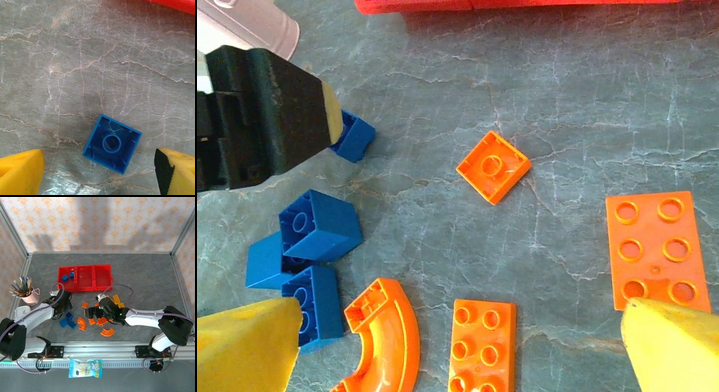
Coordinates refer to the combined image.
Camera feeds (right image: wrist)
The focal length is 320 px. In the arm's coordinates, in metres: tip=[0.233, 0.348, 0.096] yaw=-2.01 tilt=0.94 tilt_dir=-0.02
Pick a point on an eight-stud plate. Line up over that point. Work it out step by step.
Eight-stud plate: at (652, 249)
Where the gripper would land: (538, 315)
Error right in the image ≈ 0.054 m
Error up in the image ≈ 0.024 m
Image right, in the arm's axes = (cos(yaw), sin(yaw)) = (cos(-2.01), sin(-2.01)) = (-0.425, -0.905)
Image up, in the arm's axes = (-sin(yaw), cos(yaw)) = (0.905, -0.425)
Move = error right × image right + error up × image up = 0.054 × (-0.425, -0.905) + 0.024 × (0.905, -0.425) = (-0.001, -0.059) m
Target = tip + move = (0.233, 0.348) + (-0.001, -0.059) = (0.232, 0.289) m
Length of the move = √((-0.001)² + (-0.059)²) = 0.059 m
Lined up to begin with (within 0.02 m)? 0.059 ≥ 0.02, so no
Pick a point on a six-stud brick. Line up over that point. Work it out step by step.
Six-stud brick: at (482, 339)
Where the gripper would land: (538, 315)
Error right in the image ≈ -0.026 m
Error up in the image ≈ -0.011 m
Image right, in the arm's axes = (cos(yaw), sin(yaw)) = (cos(-2.01), sin(-2.01)) = (-0.425, -0.905)
Image up, in the arm's axes = (-sin(yaw), cos(yaw)) = (0.905, -0.425)
Move = error right × image right + error up × image up = -0.026 × (-0.425, -0.905) + (-0.011) × (0.905, -0.425) = (0.001, 0.028) m
Target = tip + move = (0.233, 0.348) + (0.001, 0.028) = (0.234, 0.376) m
Length of the move = √(0.001² + 0.028²) = 0.028 m
Lined up to begin with (within 0.02 m)? 0.028 ≥ 0.02, so no
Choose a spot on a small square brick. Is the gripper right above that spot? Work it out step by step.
Small square brick: at (494, 166)
Where the gripper would land: (538, 315)
Error right in the image ≈ -0.015 m
Error up in the image ≈ 0.080 m
Image right, in the arm's axes = (cos(yaw), sin(yaw)) = (cos(-2.01), sin(-2.01)) = (-0.425, -0.905)
Image up, in the arm's axes = (-sin(yaw), cos(yaw)) = (0.905, -0.425)
Move = error right × image right + error up × image up = -0.015 × (-0.425, -0.905) + 0.080 × (0.905, -0.425) = (0.079, -0.020) m
Target = tip + move = (0.233, 0.348) + (0.079, -0.020) = (0.312, 0.328) m
Length of the move = √(0.079² + (-0.020)²) = 0.081 m
Lined up (within 0.02 m)? 0.081 ≥ 0.02, so no
